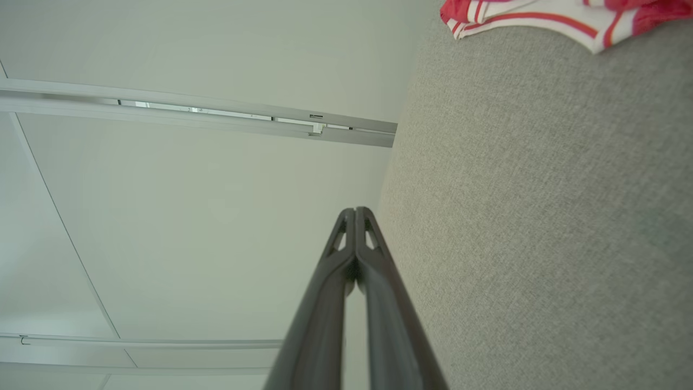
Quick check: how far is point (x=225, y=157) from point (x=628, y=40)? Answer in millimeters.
The distance is about 805 mm.
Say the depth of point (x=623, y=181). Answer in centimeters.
Point (x=623, y=181) sits about 11.5 cm away.
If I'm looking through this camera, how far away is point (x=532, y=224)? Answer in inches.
About 6.2 in.
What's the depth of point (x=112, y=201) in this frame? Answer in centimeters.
Roughly 79.8 cm.
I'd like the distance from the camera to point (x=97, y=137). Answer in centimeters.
It's roughly 70.3 cm from the lens.
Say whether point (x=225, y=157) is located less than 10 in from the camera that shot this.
no
